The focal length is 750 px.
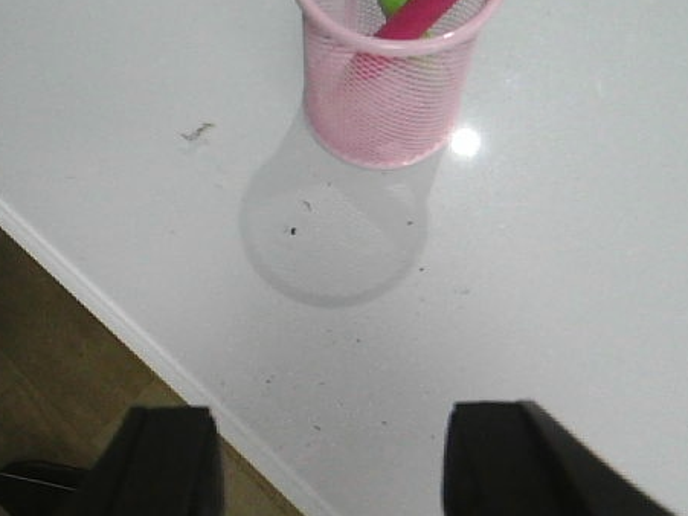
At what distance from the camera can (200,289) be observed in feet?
1.16

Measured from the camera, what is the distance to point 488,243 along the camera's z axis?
1.206 feet

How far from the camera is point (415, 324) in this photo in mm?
350

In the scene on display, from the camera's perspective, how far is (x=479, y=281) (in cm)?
36.0

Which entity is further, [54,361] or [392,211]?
[54,361]

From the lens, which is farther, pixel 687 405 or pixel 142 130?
pixel 142 130

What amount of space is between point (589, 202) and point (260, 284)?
16.8cm

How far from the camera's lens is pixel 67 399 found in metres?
1.16

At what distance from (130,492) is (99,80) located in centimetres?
35.1

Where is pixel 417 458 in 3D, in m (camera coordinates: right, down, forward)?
(0.031, 0.087, 0.326)

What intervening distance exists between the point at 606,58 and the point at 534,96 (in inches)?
1.86

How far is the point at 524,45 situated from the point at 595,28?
42mm

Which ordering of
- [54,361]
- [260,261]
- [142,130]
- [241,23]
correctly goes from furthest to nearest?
[54,361] > [241,23] > [142,130] > [260,261]

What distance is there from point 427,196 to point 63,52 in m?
0.21

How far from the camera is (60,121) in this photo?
0.39m

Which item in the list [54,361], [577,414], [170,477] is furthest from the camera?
[54,361]

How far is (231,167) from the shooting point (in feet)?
1.25

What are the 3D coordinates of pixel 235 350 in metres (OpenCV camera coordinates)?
(-0.050, 0.042, 0.343)

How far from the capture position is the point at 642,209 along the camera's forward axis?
0.38 m

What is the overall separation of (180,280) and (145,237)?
0.03 meters

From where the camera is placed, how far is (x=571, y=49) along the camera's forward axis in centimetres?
41.4

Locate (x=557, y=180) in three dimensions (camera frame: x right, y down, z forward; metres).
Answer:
(0.107, -0.039, 0.382)
